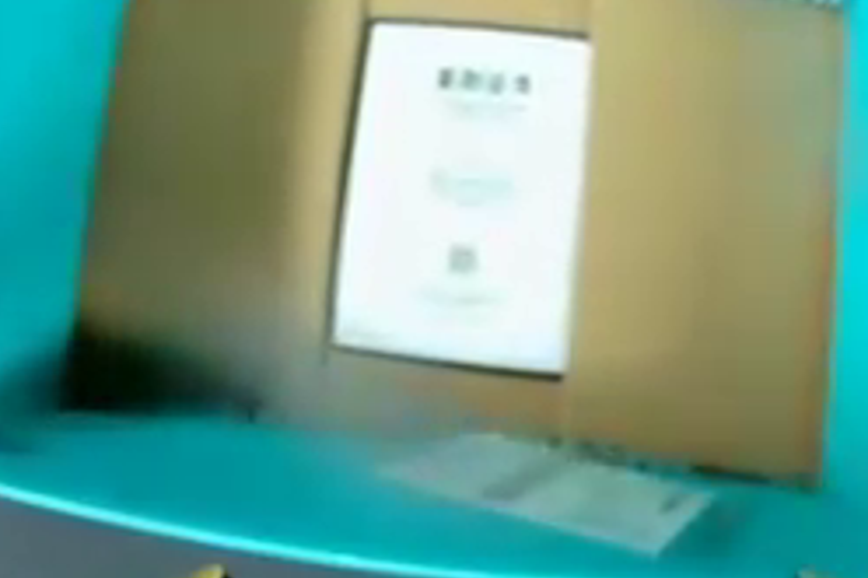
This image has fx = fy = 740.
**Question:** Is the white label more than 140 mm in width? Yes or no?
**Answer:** no

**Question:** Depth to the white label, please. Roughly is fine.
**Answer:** 343 mm

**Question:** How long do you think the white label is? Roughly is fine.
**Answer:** 163 mm

